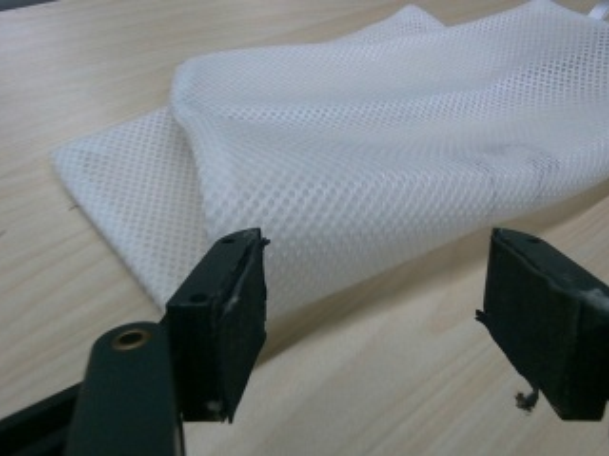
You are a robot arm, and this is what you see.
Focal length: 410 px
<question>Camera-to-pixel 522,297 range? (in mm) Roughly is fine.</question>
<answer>78</answer>
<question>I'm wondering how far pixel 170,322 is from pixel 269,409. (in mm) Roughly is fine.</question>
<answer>103</answer>
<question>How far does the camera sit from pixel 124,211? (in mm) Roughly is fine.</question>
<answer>210</answer>
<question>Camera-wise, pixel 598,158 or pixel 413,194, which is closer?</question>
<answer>pixel 413,194</answer>
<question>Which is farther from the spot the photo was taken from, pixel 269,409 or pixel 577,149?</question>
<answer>pixel 577,149</answer>
